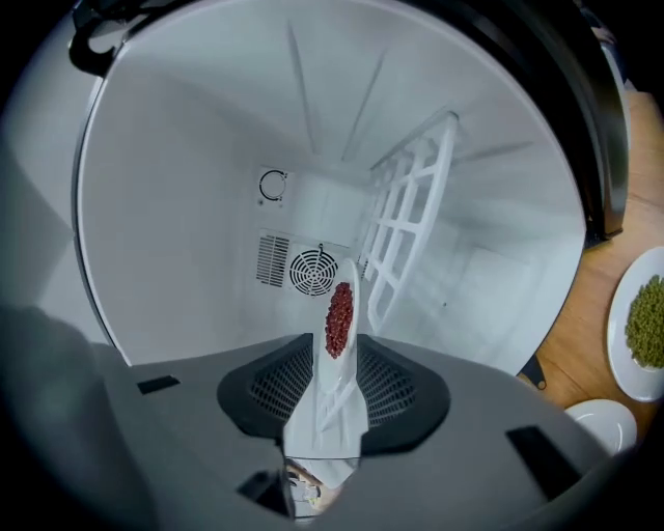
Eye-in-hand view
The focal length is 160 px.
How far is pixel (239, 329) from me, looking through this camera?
0.264 m
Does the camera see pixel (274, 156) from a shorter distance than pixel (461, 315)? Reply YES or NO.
YES
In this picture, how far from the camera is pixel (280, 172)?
0.199 m
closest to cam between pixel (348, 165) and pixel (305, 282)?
pixel (348, 165)
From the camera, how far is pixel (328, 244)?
0.236 m
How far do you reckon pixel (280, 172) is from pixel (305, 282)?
0.170 m
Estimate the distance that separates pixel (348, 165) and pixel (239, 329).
0.333 m
